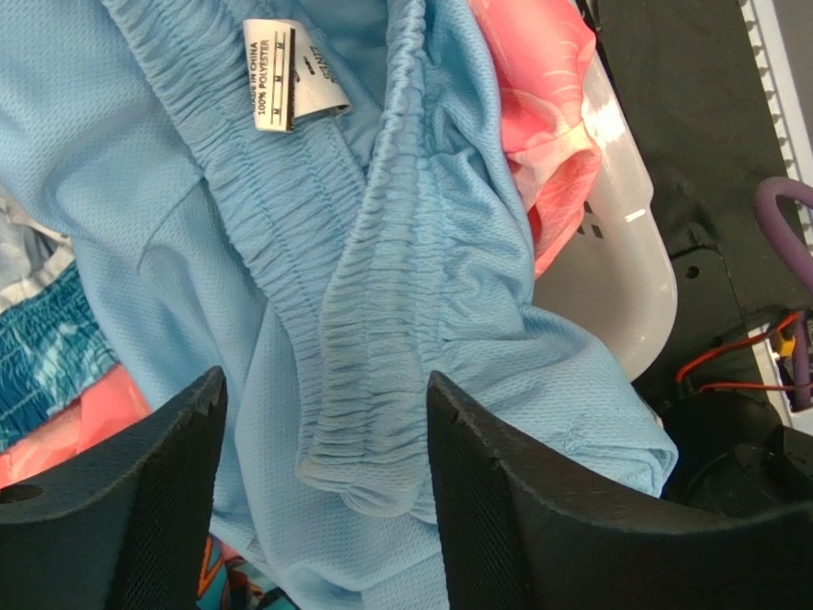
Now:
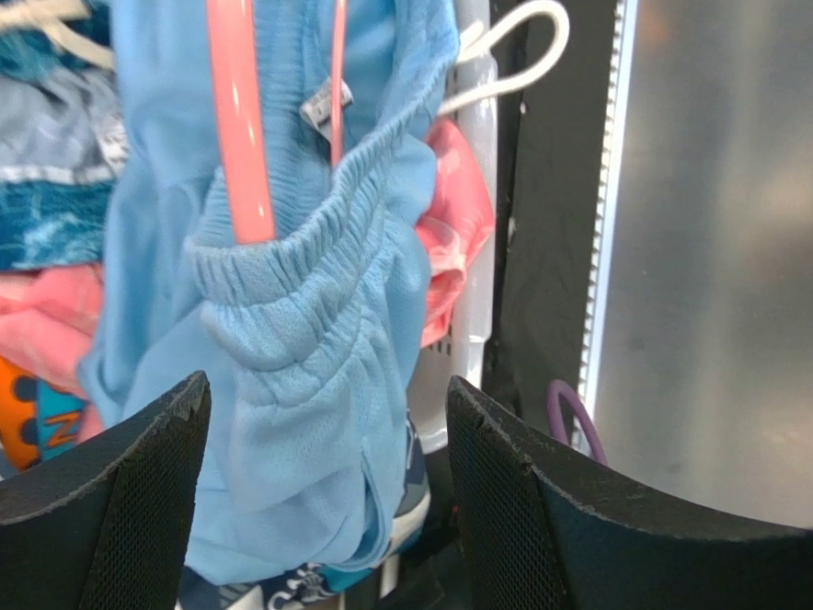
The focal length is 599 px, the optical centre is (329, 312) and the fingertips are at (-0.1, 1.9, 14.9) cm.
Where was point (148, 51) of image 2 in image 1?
out of view
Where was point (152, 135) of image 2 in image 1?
[75, 206]
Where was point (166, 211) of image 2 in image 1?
[153, 279]
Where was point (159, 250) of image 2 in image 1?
[177, 321]
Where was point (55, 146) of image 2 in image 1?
out of view
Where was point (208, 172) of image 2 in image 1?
[176, 197]
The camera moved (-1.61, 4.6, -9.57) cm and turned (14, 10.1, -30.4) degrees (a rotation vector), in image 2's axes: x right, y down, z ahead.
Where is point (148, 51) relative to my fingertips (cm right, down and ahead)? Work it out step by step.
Match in image 1: out of view, so can't triangulate
Depth by eye ~ 26.1 cm
Right of the camera ~ -8.0 cm
Down from the camera ~ -11.5 cm
Offset = (right, down, depth) - fingertips = (-8.0, -11.5, 26.1) - (-0.1, 1.9, 14.9) = (-7.9, -13.4, 11.2) cm
If I closed now, would that point be between the fingertips? no
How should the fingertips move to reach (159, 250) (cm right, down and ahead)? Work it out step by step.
Match in image 1: (177, 321)
Lens distortion: small
Without the rotation = (177, 321) rotated by (-14, -10.1, 30.4) degrees = (37, 354)
Disparity in x = 37 - 159 = -122 px
Pixels from centre = 37 - 329 = -292 px
Depth = (focal length * move right - pixels from centre * move ahead) / disparity = (599 * (-1.61) - (-292) * (-9.57)) / (-122) = (-964.39 - 2794.44) / (-122) = -3758.83 / (-122) = 30.8 cm
Right of the camera = (x - centre x) * depth / focal length = (159 - 329) * 30.8 / 599 = -8.7 cm
Down from the camera = (y - centre y) * depth / focal length = (250 - 312) * 30.8 / 599 = -3.2 cm
Offset = (right, down, depth) - fingertips = (-8.7, -3.2, 30.8) - (-0.1, 1.9, 14.9) = (-8.6, -5.1, 15.9) cm
If I closed now, would that point be between the fingertips? no
